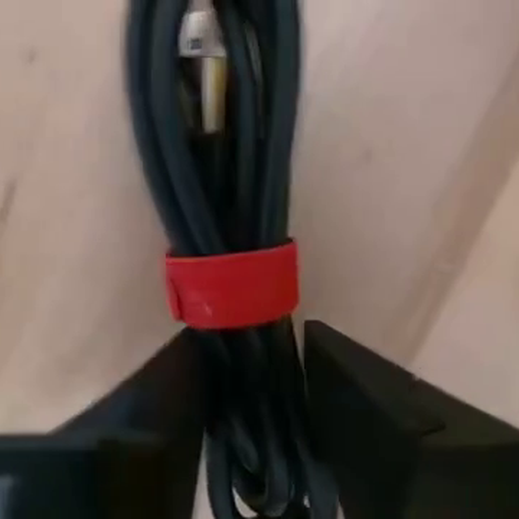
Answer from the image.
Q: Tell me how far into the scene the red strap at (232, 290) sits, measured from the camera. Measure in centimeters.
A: Roughly 8.5 cm.
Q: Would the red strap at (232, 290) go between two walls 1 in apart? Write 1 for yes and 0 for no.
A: 1
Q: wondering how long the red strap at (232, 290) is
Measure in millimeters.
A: close to 25 mm
